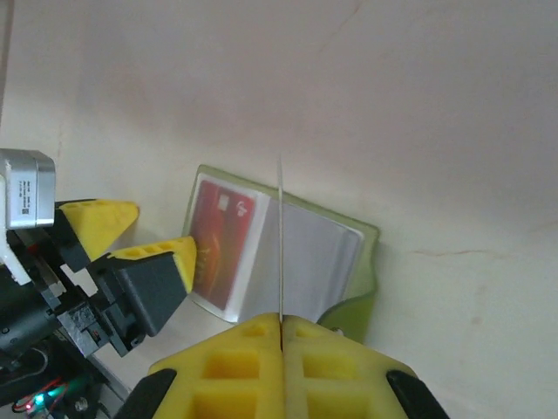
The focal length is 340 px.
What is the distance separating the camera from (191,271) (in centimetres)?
24.5

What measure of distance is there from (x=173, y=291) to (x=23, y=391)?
0.879 feet

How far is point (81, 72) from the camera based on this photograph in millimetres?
389

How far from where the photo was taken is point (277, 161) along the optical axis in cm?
23.8

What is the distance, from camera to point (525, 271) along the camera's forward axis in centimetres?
15.9

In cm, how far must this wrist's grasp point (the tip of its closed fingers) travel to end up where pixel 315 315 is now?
13.2

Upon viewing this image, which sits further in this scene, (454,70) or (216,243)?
(216,243)

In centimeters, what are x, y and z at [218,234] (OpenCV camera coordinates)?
(-4.4, 1.8, 25.5)

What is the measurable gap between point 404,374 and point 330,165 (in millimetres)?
163

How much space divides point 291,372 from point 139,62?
34.2cm

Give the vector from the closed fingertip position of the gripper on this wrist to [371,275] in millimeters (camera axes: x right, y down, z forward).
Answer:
(53, 4, 103)

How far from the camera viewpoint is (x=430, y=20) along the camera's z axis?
0.184 meters

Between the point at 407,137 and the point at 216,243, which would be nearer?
the point at 407,137

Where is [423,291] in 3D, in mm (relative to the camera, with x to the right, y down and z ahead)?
(79, 44, 184)

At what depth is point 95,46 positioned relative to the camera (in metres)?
0.373

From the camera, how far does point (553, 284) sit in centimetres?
15.4

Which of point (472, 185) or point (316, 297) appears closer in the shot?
point (472, 185)

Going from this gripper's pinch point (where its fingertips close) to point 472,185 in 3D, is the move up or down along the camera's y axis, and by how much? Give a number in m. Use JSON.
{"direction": "up", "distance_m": 0.046}

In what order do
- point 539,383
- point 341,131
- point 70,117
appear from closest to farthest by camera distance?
point 539,383
point 341,131
point 70,117

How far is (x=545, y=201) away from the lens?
15.6 cm

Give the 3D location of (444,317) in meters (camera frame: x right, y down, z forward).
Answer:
(0.087, 0.056, 0.178)

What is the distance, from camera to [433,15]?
0.599ft

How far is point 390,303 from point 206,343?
0.478 feet

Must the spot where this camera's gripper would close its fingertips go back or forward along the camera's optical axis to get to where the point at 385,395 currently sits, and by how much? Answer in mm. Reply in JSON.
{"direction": "back", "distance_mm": 37}

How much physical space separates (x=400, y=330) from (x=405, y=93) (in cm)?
13.2

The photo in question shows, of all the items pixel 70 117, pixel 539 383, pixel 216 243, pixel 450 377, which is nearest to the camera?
pixel 539 383

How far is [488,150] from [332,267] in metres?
0.106
